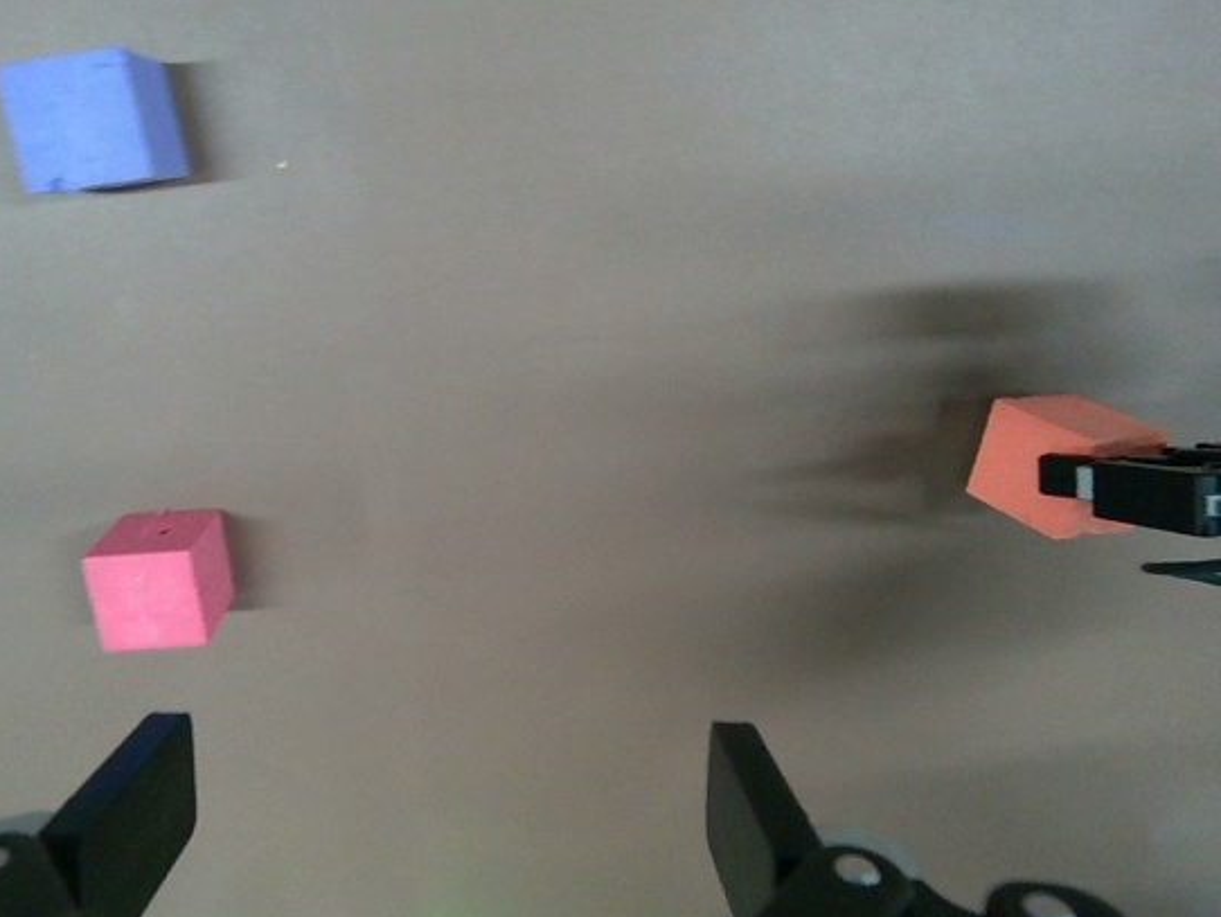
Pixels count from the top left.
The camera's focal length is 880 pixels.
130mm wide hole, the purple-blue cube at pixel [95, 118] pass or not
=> Yes.
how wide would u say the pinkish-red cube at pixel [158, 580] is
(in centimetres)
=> 8.4cm.
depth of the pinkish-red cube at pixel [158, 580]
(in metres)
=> 0.478m.
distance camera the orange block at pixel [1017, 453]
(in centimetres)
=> 47.5cm.
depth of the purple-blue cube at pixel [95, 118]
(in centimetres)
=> 40.6cm.
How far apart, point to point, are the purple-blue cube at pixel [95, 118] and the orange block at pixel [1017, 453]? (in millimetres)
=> 502mm.
